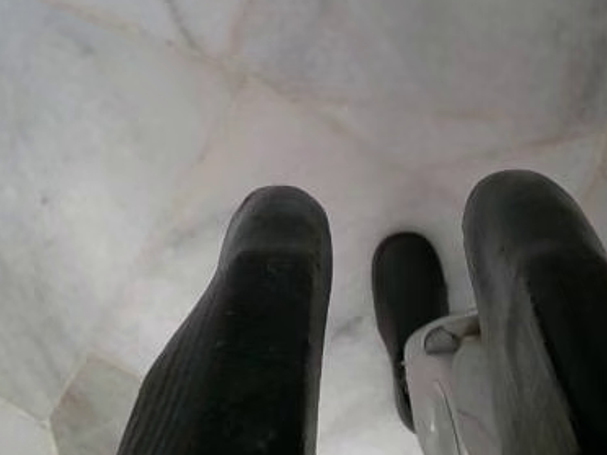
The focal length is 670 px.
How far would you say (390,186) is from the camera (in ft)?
2.10

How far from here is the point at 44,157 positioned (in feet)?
2.22

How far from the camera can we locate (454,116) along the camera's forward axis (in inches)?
24.77

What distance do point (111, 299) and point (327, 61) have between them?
321 mm

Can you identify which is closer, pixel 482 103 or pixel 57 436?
pixel 482 103

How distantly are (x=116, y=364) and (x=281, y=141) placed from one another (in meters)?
0.28

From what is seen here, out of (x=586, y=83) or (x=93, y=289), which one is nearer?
(x=586, y=83)

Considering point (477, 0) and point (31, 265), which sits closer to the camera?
point (477, 0)

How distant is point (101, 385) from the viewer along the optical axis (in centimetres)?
69.5

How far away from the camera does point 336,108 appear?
640 mm

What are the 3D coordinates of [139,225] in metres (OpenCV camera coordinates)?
(-0.162, -0.002, 0.675)

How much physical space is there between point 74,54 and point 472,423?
0.55 metres

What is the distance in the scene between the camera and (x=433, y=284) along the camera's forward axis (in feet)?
2.04

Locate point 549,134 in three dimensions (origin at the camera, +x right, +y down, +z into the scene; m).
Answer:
(0.239, -0.090, 0.622)

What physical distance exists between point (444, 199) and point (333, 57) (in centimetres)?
17.6

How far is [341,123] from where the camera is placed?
2.103 ft

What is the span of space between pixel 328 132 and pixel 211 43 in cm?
14.5

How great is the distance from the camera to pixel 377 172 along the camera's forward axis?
2.105 feet

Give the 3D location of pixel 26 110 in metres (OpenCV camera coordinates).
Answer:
(-0.275, -0.118, 0.675)

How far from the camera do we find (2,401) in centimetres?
70.6

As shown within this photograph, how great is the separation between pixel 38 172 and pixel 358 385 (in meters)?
0.38
